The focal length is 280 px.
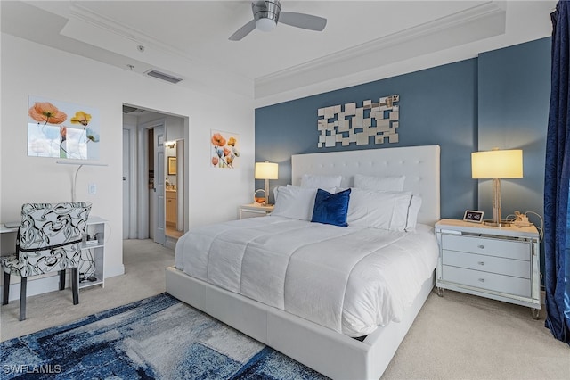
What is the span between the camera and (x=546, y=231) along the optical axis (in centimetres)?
215

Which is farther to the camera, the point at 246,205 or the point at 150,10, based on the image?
the point at 246,205

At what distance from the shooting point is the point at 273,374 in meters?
1.67

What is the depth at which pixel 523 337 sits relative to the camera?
2078 millimetres

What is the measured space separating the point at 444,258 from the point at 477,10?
2.46 metres

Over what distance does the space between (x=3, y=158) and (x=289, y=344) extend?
314 cm

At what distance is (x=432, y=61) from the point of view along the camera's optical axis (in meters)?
3.27

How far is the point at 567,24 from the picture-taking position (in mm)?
1969

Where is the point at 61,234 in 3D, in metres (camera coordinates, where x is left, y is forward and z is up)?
(2.02, 2.52, -0.40)

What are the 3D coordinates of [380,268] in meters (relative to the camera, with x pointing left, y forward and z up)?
(-0.57, 1.65, -0.47)

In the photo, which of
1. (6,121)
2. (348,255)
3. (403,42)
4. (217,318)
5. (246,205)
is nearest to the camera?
(348,255)

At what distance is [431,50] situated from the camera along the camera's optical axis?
10.2ft

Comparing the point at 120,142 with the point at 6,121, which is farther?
the point at 120,142

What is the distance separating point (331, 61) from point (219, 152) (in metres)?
2.25

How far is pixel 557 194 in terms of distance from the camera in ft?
6.77

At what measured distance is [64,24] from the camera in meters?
2.58

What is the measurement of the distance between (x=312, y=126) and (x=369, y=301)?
341 cm

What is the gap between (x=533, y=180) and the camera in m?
2.73

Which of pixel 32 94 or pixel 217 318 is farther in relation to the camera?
pixel 32 94

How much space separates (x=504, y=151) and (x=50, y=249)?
13.8 ft

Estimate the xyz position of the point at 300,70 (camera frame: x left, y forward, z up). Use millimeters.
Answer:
(-239, 4258, 1823)

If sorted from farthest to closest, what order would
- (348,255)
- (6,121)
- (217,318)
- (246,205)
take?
(246,205), (6,121), (217,318), (348,255)

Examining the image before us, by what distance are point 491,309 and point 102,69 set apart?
4845 mm
